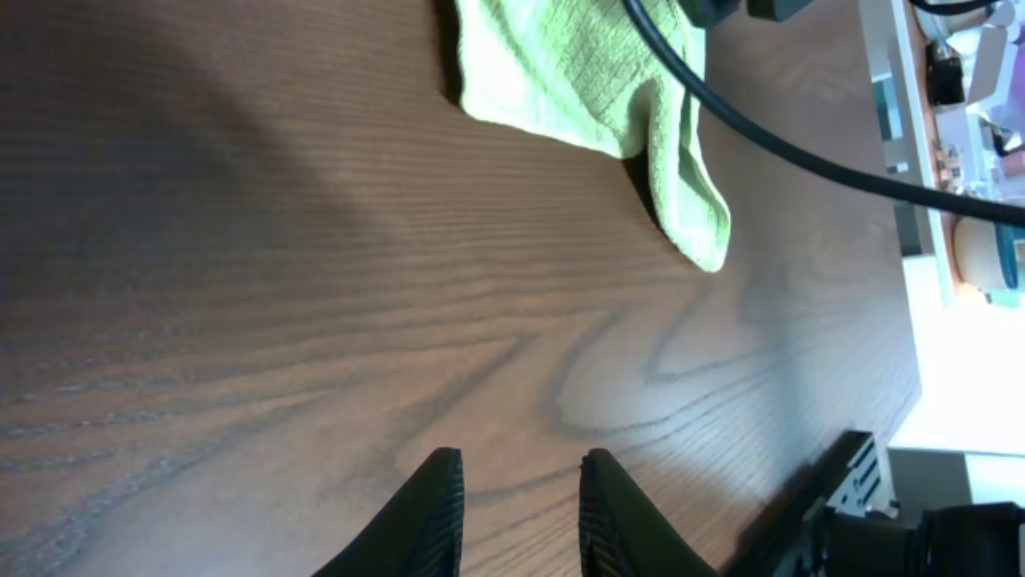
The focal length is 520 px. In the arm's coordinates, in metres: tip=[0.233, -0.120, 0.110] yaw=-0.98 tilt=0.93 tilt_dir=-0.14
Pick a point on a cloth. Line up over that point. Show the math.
Cloth: at (567, 79)
Spot straight below the gripper: (282, 428)
Offset right in the image: about 0.133 m
Offset up in the image: about 0.187 m
Image right, in the arm's axes = (cos(yaw), sin(yaw)) = (cos(-0.98), sin(-0.98)) = (0.557, -0.830)
Image up, in the arm's axes = (-sin(yaw), cos(yaw)) = (0.830, 0.557)
Move = offset right * image right + offset up * image up = 0.133 * (0.557, -0.830) + 0.187 * (0.830, 0.557) = (0.229, -0.006) m
Target = tip + move = (0.233, -0.120) + (0.229, -0.006) = (0.462, -0.126) m
Length of the move = sqrt(0.229^2 + (-0.006)^2) = 0.229 m
Lined up before moving (within 0.02 m)? 0.229 >= 0.02, so no
